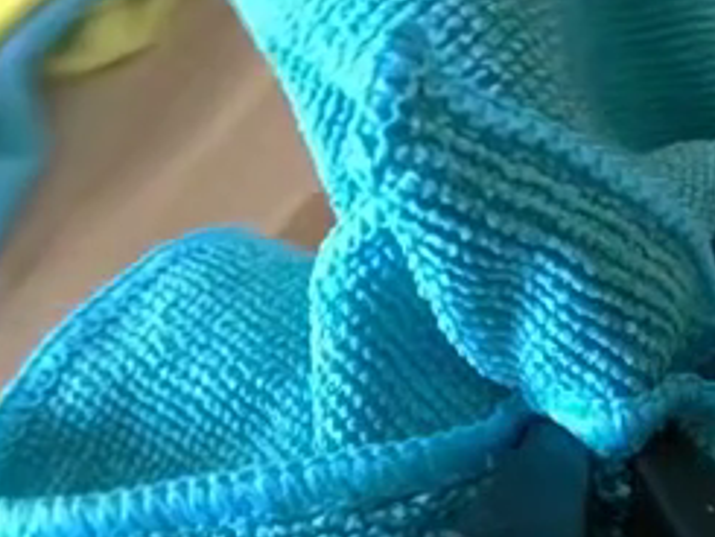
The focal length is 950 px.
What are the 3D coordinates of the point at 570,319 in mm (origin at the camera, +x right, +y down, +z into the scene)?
(22, 5, 94)

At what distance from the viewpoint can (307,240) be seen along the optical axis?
39.6cm

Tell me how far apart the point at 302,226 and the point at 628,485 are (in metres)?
0.316

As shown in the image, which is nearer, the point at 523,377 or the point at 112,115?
the point at 523,377

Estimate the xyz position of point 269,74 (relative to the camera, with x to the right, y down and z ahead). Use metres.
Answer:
(-0.035, -0.081, 0.409)

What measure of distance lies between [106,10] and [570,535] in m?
0.360

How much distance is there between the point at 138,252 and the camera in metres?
0.397

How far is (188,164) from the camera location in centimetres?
40.3

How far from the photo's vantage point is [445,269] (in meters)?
0.097

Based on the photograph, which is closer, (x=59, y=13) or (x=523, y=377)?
(x=523, y=377)

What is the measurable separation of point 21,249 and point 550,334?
13.37 inches

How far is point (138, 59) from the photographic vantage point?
414 millimetres

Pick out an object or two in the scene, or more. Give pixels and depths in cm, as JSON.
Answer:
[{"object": "teal towel", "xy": [599, 211], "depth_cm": 9.4}]

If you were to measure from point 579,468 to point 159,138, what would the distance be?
13.43 inches

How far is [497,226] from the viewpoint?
0.311 feet

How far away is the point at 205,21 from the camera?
16.37 inches

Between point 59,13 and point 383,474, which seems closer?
point 383,474

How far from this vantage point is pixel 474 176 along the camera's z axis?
3.73 inches
